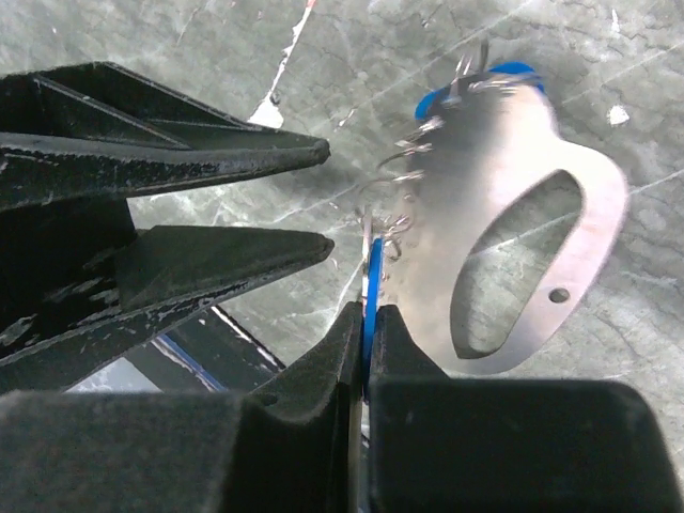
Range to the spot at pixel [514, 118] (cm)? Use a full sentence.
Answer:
The spot at pixel [514, 118] appears at a camera distance of 16.1 centimetres.
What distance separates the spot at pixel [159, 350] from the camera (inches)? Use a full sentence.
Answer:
Measured from the camera, the spot at pixel [159, 350] is 13.5 inches away.
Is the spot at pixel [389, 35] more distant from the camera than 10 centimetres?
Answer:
yes
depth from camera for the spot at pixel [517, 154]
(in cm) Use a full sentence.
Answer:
Along the camera's viewing axis, the spot at pixel [517, 154] is 16.6 centimetres out.
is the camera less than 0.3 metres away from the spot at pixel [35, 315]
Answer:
yes
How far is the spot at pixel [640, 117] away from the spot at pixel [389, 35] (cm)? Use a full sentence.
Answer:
The Euclidean distance from the spot at pixel [640, 117] to the spot at pixel [389, 35] measures 9.5 centimetres.
